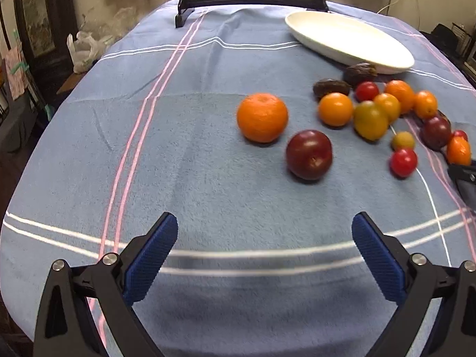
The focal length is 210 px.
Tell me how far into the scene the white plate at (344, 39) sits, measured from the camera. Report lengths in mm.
360 millimeters
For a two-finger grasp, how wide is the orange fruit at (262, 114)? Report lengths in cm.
4.3 centimeters
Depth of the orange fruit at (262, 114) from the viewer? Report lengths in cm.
16.9 centimeters
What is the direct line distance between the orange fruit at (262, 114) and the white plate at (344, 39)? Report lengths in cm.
32.1 centimeters
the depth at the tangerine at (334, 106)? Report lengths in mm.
194 millimeters
